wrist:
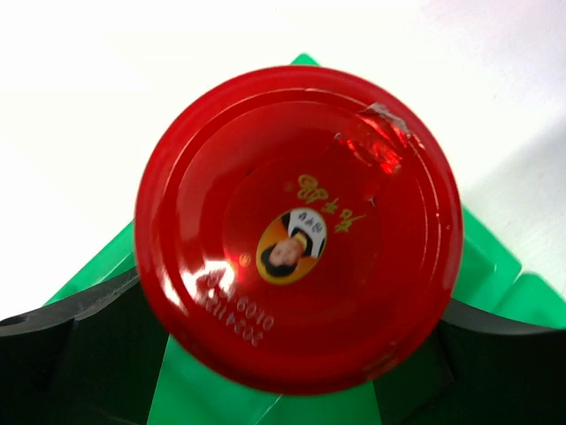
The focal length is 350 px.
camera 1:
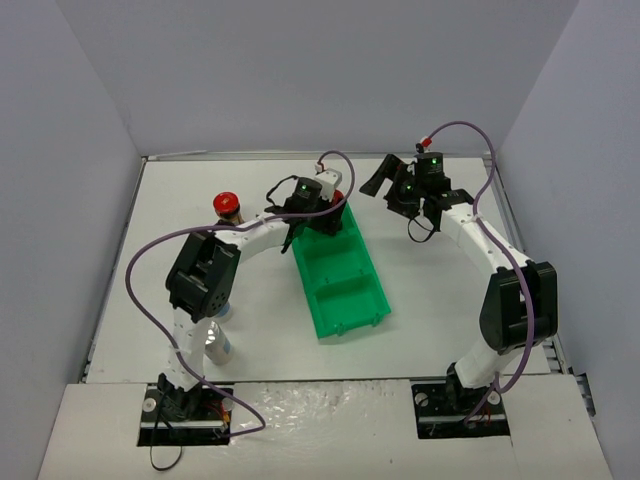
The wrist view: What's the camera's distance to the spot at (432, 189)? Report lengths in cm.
6.9 centimetres
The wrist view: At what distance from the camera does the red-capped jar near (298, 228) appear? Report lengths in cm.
7.1 centimetres
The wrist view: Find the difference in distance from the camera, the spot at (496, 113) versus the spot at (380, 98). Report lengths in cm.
14.2 centimetres
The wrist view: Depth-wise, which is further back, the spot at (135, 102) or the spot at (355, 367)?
the spot at (135, 102)
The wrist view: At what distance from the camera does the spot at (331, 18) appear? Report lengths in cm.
21.1 centimetres
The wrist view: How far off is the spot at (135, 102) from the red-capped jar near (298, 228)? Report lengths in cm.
17.4 centimetres
